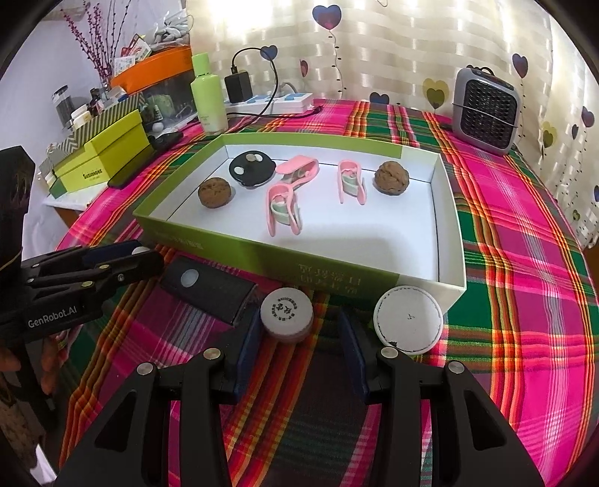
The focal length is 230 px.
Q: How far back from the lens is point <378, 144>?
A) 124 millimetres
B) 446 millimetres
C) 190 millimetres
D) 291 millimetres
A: C)
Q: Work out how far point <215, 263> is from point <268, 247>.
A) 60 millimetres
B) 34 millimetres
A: A)
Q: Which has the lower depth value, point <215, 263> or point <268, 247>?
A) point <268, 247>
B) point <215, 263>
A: A)
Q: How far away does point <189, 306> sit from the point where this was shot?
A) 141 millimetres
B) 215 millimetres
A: A)
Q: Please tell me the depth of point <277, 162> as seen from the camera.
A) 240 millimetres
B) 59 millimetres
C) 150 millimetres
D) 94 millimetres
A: A)
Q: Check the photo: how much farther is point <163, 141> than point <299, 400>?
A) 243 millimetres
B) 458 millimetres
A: A)
